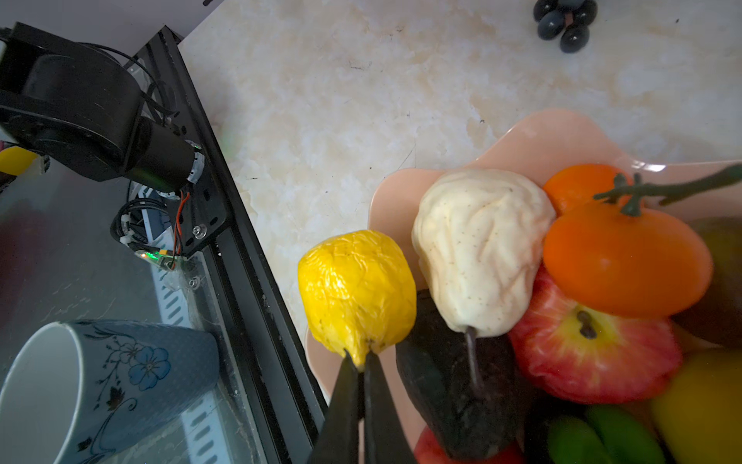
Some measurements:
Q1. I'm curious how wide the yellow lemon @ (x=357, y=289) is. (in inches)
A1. The yellow lemon @ (x=357, y=289): about 1.8 in.

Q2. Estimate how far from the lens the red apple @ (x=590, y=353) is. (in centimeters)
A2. Estimated at 10.7 cm.

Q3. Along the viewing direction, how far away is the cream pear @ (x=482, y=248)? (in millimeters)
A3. It's about 105 mm away.

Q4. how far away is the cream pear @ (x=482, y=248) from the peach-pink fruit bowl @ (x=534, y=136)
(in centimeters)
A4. roughly 8.5 cm

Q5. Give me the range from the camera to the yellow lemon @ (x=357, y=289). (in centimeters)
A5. About 9.7 cm from the camera.

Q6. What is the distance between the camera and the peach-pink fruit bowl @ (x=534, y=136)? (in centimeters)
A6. 14.8 cm, roughly.

